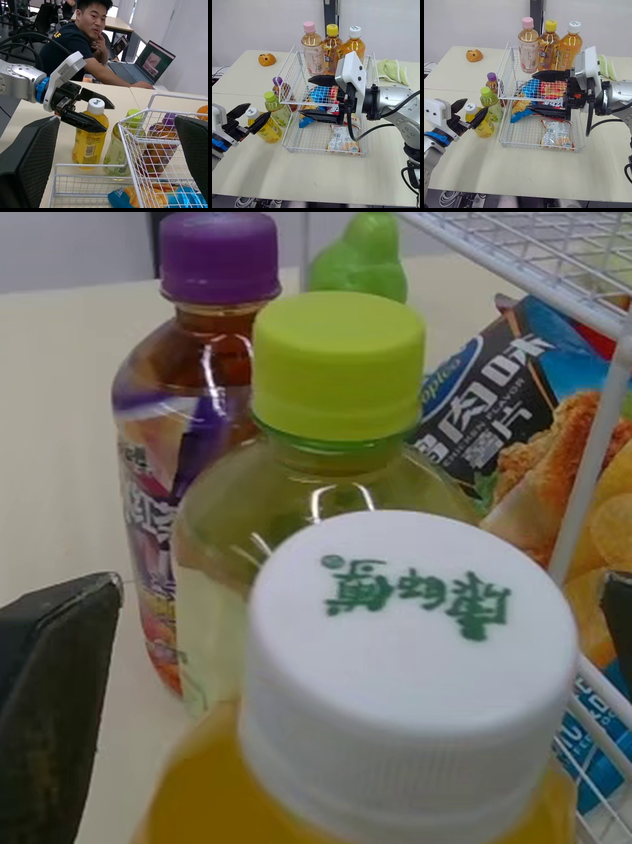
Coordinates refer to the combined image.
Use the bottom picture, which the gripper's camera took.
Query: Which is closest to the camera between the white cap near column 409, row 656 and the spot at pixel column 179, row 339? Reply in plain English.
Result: Checking the white cap near column 409, row 656 against the spot at pixel column 179, row 339, the one with less depth is the white cap near column 409, row 656.
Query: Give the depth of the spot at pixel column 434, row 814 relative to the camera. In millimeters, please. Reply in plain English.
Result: The spot at pixel column 434, row 814 lies at roughly 65 millimeters from the camera.
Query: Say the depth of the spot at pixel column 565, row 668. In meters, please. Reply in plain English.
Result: Measured from the camera, the spot at pixel column 565, row 668 is 0.065 meters away.
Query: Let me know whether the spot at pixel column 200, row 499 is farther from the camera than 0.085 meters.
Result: yes
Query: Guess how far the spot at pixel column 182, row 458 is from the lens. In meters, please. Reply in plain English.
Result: In this image, the depth of the spot at pixel column 182, row 458 is roughly 0.184 meters.
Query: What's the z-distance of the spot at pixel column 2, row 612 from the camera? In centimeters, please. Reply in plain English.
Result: Looking through the camera, the spot at pixel column 2, row 612 is about 7.9 centimeters away.
